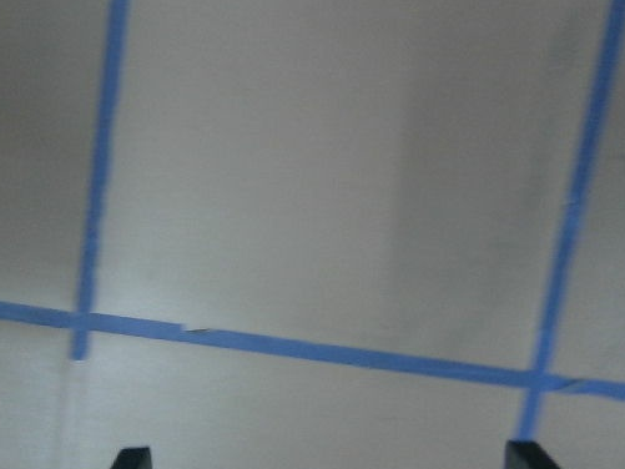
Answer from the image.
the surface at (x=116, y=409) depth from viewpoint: 31.3 cm
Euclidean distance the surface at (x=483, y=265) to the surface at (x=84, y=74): 22.7 cm
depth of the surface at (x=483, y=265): 30.6 cm
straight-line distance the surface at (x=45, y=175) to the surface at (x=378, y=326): 19.2 cm
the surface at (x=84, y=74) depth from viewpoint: 29.1 cm
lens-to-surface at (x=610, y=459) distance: 32.1 cm
